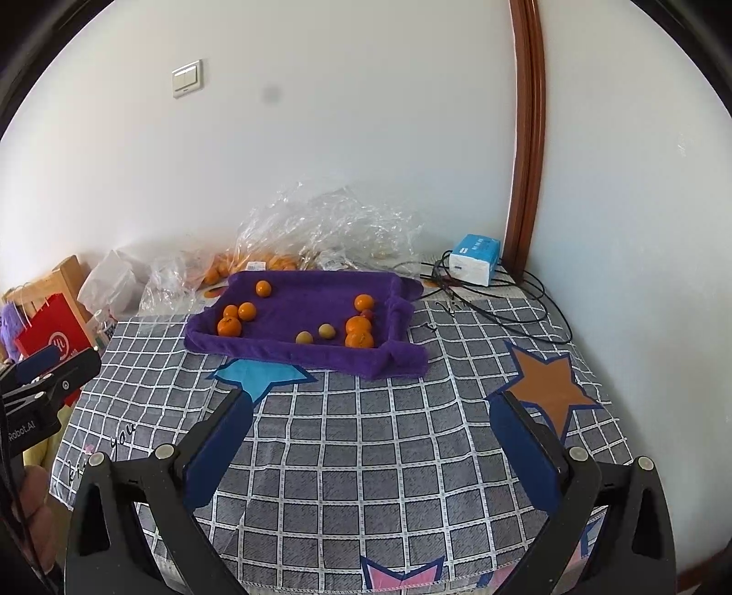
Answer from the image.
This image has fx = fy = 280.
From the viewpoint of this photo, point <460, 498> is 0.234 m away.
From the viewpoint of this photo, point <288, 509> is 0.233 m away.
Measured point to point, point <487, 423> and point <288, 509> are 0.247 m apart.
The photo places point <487, 423> at a depth of 0.302 m.
Relative to the camera, point <542, 484> sits at a depth of 0.061 m.
Between point <232, 512> and point <178, 369>, the greater distance from the camera belongs to point <178, 369>.
As the crow flies, point <460, 498> to point <178, 369> is 0.443 m.
From the look of it, point <446, 379> is 0.362 m from the camera.
